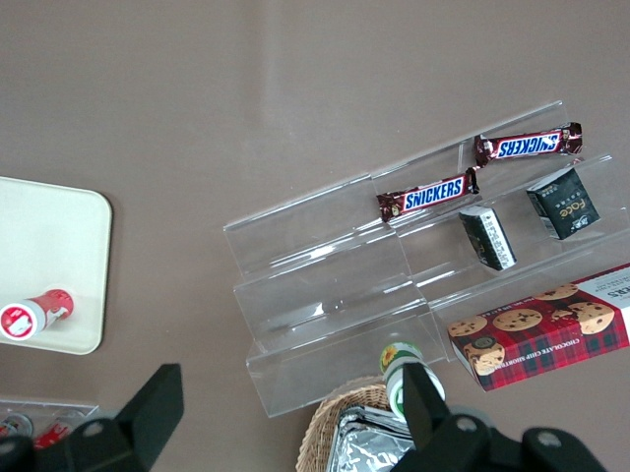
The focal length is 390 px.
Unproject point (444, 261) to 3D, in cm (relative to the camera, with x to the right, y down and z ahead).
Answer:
(18.6, 4.2, 59.0)

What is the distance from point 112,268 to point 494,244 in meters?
0.54

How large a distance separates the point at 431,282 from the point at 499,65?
1.076 ft

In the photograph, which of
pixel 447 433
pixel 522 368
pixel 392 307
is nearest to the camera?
pixel 447 433

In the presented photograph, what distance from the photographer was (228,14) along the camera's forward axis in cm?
55.0

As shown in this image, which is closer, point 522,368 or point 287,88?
point 522,368

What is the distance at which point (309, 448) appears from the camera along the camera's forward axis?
0.57 metres

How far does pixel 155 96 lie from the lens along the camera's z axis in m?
0.56

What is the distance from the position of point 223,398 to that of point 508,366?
1.433 feet

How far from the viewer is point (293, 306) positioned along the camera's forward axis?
0.58 m

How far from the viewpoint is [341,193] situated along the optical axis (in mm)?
573

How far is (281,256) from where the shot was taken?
1.935ft

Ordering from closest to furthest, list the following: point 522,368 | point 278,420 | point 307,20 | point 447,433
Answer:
point 447,433 → point 522,368 → point 307,20 → point 278,420

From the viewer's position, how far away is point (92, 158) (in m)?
0.58

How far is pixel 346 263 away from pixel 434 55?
1.050 ft

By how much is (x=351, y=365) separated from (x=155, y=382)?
1.422ft

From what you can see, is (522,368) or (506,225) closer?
(522,368)

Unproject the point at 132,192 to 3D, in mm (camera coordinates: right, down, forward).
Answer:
(-280, -61, 583)

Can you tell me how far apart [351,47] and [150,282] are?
1.502 ft

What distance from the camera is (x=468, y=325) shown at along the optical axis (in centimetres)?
47.2

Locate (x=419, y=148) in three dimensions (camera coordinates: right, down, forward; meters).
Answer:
(0.144, -0.123, 0.571)

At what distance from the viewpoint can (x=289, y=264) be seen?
23.10 inches
